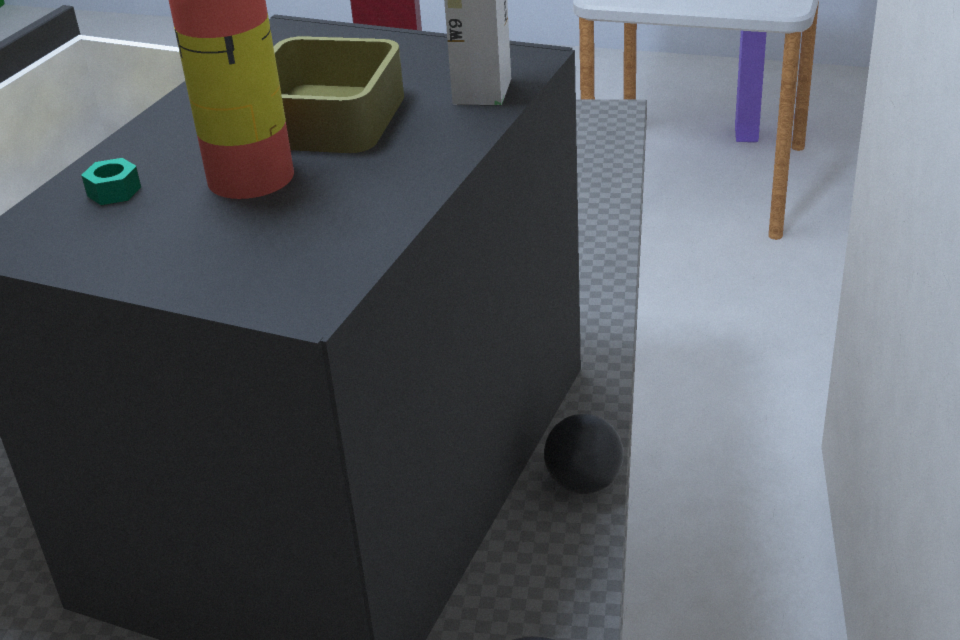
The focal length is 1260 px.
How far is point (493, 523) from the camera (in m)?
1.045
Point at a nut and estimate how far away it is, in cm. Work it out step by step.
Pixel: (111, 181)
Opposite edges: (84, 186), (138, 176)
Span in the image = √((138 − 84)² + (186 − 176)²) = 55 px
True span ≈ 3.6 cm
Distance = focal length × true span ÷ span in the image = 1260 × 3.6 ÷ 55 = 82.5 cm
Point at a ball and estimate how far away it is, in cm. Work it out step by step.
Pixel: (583, 453)
Opposite edges: (583, 414), (583, 493)
Span in the image = 493 − 414 = 79 px
True span ≈ 6.5 cm
Distance = focal length × true span ÷ span in the image = 1260 × 6.5 ÷ 79 = 103.7 cm
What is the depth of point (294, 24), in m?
1.101
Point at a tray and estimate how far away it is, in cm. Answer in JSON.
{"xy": [338, 78], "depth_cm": 97.9}
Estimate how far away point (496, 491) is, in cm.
104.0
